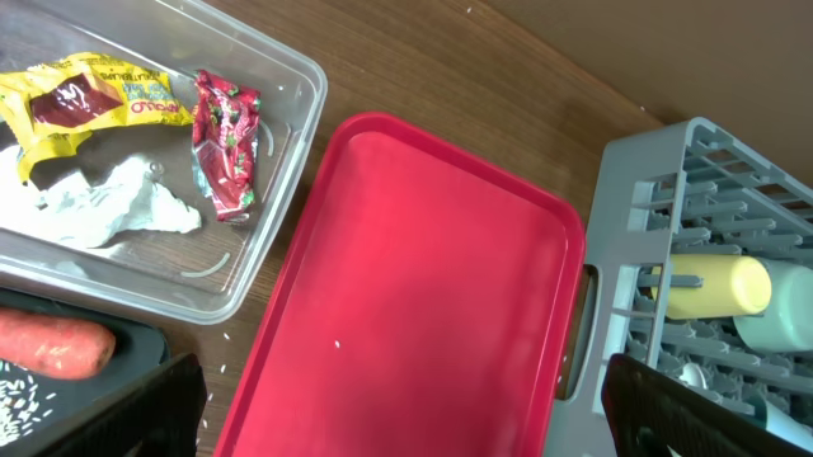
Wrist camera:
Input: Would the yellow cup need a longer hook than the yellow wrapper at column 80, row 94 to pull it in to the camera?
Output: Yes
Input: Starting at the middle of the photo, does the path to the yellow cup head towards or away from the right border?
Output: Towards
Input: False or true: from the camera, it is false that the yellow cup is left of the yellow wrapper at column 80, row 94?
Output: True
Input: To keep the red wrapper at column 226, row 109 in the shot while discarding one half, right or left, which half goes?
Output: Right
Input: Imagine walking toward the camera from a point far beyond both objects along its line of sight. Which would you reach first, the yellow wrapper at column 80, row 94 or the yellow cup?
Output: The yellow cup
Input: To pan the camera from the red wrapper at column 226, row 109 toward the yellow wrapper at column 80, row 94, which way should it turn, right or left?
Output: Left
